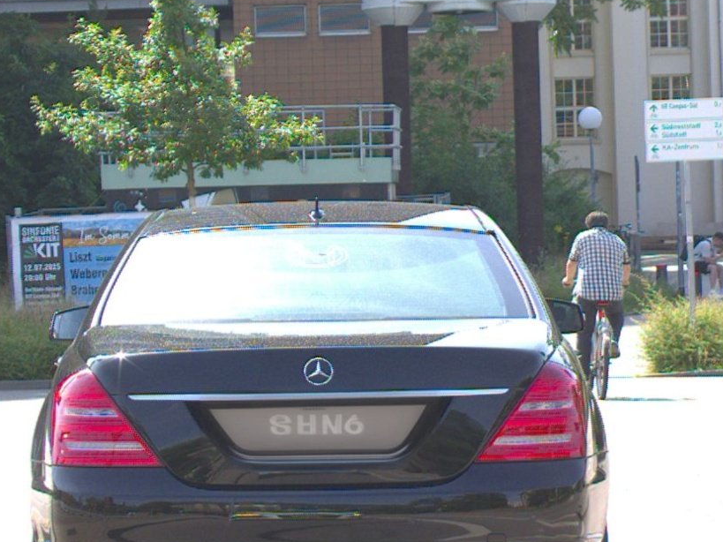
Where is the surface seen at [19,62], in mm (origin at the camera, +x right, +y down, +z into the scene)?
(-6748, -4096, 59739)

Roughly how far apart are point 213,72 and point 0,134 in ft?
46.0

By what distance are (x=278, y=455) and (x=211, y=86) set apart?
97.8 feet

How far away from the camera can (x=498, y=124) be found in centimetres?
6455

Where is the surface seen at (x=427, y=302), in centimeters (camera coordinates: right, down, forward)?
(19, 9, 890)

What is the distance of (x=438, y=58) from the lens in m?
64.5

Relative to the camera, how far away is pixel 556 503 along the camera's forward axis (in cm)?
875

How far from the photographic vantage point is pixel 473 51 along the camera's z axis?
64.1 m

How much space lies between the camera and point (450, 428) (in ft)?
28.5

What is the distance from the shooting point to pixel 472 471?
8692 mm

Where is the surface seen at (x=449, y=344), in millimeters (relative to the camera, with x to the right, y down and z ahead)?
(259, 215, 8896)

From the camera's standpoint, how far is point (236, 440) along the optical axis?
8709 millimetres

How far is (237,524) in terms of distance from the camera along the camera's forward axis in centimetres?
859

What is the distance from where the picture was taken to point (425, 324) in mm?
9129
